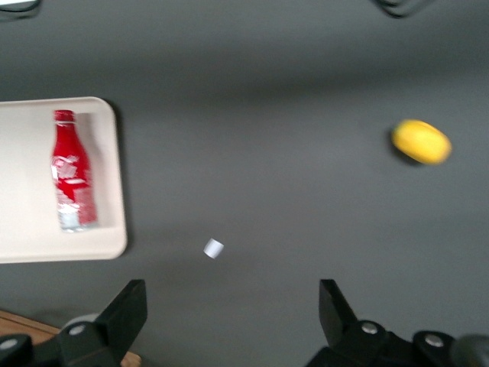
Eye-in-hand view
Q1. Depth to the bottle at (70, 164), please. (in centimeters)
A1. 45.4 centimeters

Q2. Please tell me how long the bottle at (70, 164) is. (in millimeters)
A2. 192 millimeters

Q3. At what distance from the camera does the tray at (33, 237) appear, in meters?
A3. 0.500 meters

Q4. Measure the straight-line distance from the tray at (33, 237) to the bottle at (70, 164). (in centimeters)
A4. 16.1 centimeters

